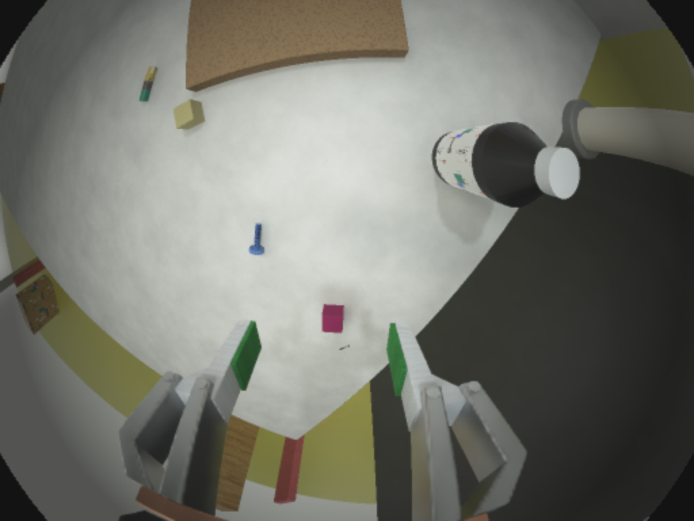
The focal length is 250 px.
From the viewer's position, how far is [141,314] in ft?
1.150

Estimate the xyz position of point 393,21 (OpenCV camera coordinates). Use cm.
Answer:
(4.8, -24.5, 16.5)

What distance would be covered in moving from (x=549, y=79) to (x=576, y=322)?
0.396m

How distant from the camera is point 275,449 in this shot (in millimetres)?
1934

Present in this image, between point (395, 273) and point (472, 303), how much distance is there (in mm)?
416

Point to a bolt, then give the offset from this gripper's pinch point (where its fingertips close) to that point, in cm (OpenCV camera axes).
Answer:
[258,246], offset (-9.4, -5.2, 17.0)

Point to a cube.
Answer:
(332, 318)

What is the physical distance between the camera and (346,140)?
243mm

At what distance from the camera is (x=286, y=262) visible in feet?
0.989

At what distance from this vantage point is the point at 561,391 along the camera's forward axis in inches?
10.16

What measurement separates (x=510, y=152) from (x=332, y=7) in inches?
9.03

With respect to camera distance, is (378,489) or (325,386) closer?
(325,386)

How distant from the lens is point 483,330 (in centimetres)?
51.5

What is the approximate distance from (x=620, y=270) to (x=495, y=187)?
0.392 metres

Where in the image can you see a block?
(189, 114)

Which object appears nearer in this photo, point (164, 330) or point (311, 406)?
point (164, 330)

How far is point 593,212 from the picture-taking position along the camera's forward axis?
1.087 ft

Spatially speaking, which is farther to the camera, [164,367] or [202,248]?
[164,367]

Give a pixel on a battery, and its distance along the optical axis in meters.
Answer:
(148, 84), 0.189 meters

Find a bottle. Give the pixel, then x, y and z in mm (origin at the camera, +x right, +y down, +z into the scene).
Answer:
(504, 164), at (102, -61, 128)

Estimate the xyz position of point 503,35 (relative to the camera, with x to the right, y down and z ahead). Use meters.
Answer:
(0.197, -0.282, 0.172)

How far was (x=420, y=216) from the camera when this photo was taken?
275 millimetres
